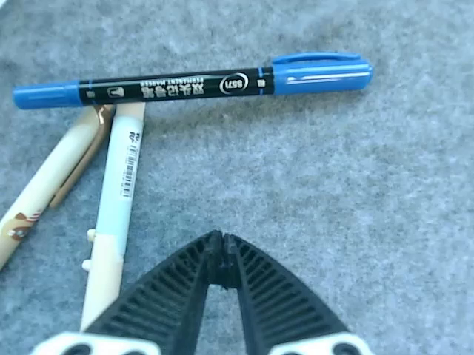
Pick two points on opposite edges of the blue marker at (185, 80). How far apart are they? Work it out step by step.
True size ≈ 14.0 cm
Endpoints: (14, 92), (371, 68)
Size in pixels = √((371 - 14)² + (92 - 68)²) = 358 px
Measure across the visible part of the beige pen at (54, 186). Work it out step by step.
True size ≈ 1.4 cm
Endpoints: (36, 173), (64, 194)
Size in pixels = √((64 - 36)² + (194 - 173)²) = 35 px
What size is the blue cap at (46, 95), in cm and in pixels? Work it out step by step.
True size ≈ 2.5 cm
Endpoints: (13, 98), (78, 93)
Size in pixels = √((78 - 13)² + (98 - 93)²) = 65 px
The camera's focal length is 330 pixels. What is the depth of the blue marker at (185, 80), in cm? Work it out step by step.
Distance from the camera = focal length × true size / size in pixels = 330 × 14.0 / 358 = 12.9 cm
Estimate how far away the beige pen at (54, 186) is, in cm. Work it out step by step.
Distance from the camera = focal length × true size / size in pixels = 330 × 1.4 / 35 = 13.2 cm
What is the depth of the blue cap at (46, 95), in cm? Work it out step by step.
Distance from the camera = focal length × true size / size in pixels = 330 × 2.5 / 65 = 12.7 cm
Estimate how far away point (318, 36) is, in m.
0.15
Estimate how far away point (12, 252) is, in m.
0.14
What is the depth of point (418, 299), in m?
0.13
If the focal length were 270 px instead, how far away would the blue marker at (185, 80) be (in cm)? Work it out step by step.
Distance from the camera = focal length × true size / size in pixels = 270 × 14.0 / 358 = 10.6 cm
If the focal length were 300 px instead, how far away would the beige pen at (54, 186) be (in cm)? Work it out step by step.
Distance from the camera = focal length × true size / size in pixels = 300 × 1.4 / 35 = 12.0 cm
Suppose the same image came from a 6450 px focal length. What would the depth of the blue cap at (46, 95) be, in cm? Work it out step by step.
Distance from the camera = focal length × true size / size in pixels = 6450 × 2.5 / 65 = 248.1 cm
